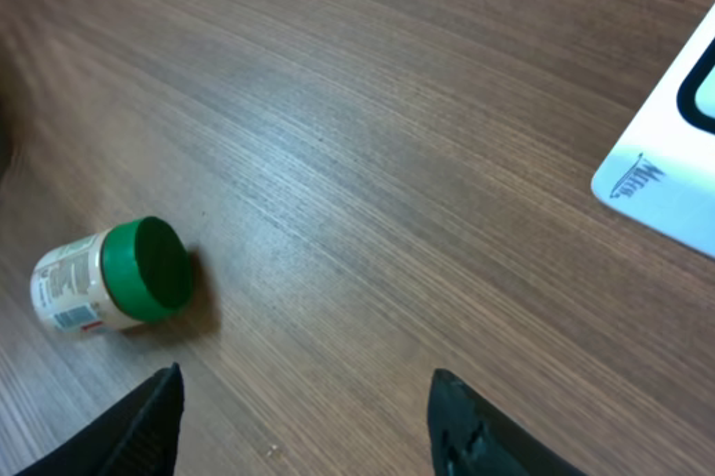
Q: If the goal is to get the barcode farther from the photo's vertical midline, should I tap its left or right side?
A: right
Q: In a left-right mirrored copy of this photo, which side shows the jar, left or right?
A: right
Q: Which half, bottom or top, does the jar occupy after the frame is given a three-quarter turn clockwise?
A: bottom
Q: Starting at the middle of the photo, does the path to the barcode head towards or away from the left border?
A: towards
